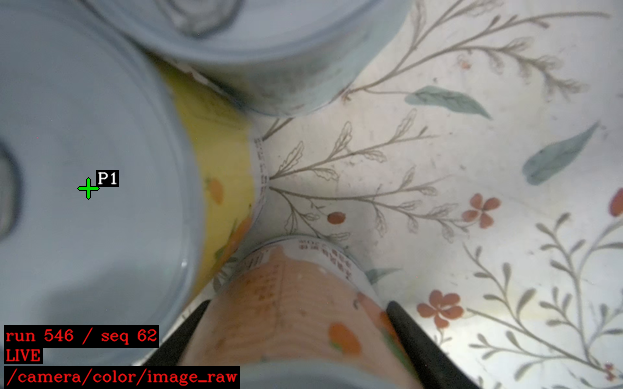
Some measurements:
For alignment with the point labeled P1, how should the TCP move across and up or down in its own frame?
left: 39 mm, then up: 69 mm
